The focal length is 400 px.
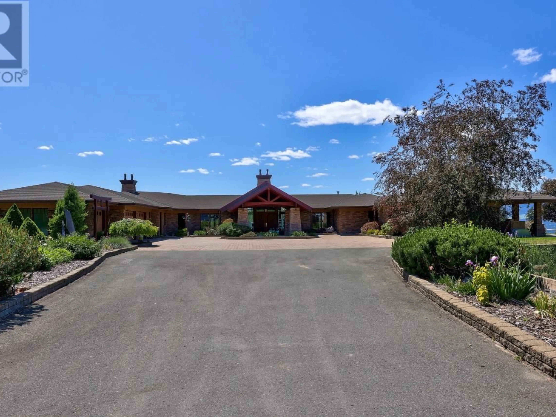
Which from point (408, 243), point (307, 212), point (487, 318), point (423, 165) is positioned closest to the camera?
point (487, 318)

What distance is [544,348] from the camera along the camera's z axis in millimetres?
4438

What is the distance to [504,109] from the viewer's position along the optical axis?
47.7 feet

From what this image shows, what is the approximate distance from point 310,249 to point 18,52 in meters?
12.5

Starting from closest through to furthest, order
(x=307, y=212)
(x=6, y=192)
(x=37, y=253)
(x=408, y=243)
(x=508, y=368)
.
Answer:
(x=508, y=368) → (x=37, y=253) → (x=408, y=243) → (x=6, y=192) → (x=307, y=212)

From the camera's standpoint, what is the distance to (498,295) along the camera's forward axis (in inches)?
269

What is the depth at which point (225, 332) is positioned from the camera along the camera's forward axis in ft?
19.0

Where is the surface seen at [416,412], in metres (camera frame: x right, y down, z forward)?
(1.20, 1.76, 3.50)

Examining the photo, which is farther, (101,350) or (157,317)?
(157,317)

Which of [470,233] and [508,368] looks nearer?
[508,368]

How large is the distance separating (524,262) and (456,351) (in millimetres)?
4392

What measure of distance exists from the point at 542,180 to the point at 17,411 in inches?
686

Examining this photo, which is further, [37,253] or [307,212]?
[307,212]

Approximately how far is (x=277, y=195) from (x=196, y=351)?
25.9m

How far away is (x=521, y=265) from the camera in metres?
8.32

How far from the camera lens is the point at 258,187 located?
3441cm

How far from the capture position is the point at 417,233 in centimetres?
1051

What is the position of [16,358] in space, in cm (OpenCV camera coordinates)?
(-315, 181, 477)

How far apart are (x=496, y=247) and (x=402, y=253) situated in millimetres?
2216

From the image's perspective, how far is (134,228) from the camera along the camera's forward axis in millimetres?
20448

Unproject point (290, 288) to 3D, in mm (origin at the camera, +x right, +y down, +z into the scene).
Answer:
(285, 1781, 8969)

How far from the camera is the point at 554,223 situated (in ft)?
128

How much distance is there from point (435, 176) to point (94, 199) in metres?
15.3
